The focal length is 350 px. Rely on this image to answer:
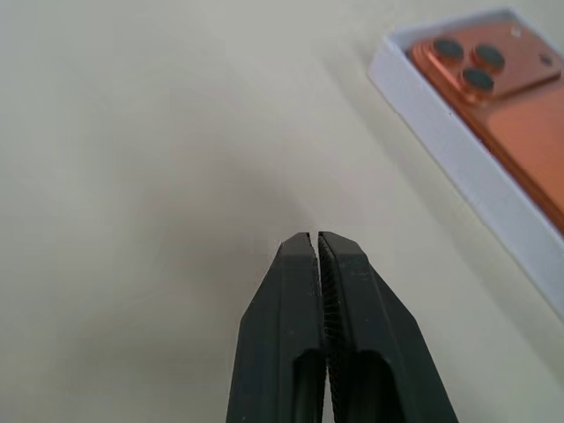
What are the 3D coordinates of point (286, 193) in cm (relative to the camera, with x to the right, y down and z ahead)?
(0.2, -0.7, 12.7)

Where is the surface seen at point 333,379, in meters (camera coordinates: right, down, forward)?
(0.010, 0.032, 0.066)

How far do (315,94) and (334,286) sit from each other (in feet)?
0.36

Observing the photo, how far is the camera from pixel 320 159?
138mm

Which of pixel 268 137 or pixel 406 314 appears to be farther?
pixel 268 137

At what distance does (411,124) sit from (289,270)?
11.6cm

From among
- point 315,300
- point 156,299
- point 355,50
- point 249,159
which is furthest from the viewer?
point 355,50

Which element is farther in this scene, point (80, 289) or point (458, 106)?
point (458, 106)

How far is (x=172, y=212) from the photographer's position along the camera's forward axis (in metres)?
0.12

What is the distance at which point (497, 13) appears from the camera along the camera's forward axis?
0.579 ft

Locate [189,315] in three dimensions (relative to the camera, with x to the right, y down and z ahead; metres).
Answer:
(-0.026, 0.028, 0.096)

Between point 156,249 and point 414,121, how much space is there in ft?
0.40

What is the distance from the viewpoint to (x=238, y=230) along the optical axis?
0.12m

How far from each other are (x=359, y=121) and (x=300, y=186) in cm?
4.6

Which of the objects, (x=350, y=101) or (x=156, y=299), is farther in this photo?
(x=350, y=101)

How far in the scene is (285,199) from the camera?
0.413 feet

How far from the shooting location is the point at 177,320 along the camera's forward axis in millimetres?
96

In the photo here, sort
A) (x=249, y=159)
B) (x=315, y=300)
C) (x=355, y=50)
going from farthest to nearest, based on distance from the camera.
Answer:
(x=355, y=50) > (x=249, y=159) > (x=315, y=300)

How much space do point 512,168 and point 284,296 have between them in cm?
11.5

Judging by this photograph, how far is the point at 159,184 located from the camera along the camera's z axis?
0.12m

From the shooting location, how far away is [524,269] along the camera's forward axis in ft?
0.45

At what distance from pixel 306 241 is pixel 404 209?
6.6 centimetres

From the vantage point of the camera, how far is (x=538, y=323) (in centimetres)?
12.4
